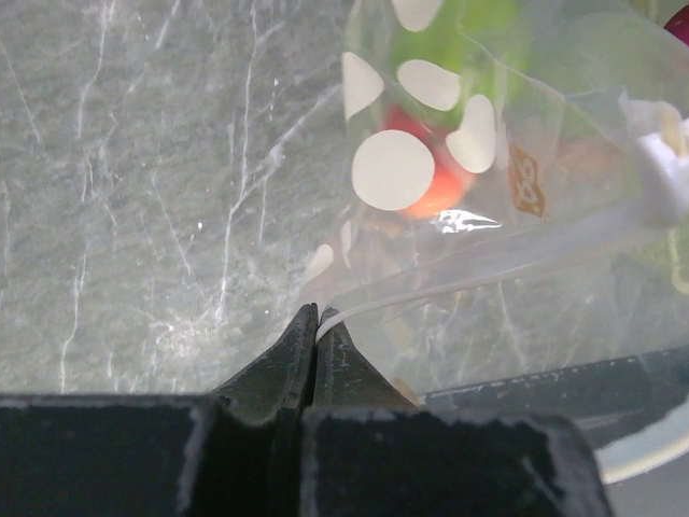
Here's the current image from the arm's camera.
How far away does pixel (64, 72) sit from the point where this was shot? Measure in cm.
38.7cm, roughly.

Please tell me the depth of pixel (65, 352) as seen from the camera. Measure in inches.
Pixel (65, 352) sits about 17.6in away.

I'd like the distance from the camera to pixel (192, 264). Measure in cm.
Pixel (192, 264) sits about 43.5cm away.

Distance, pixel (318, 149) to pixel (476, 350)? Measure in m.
My estimate is 0.256m.

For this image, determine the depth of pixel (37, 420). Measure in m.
About 0.033m from the camera.

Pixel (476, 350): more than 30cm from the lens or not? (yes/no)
yes

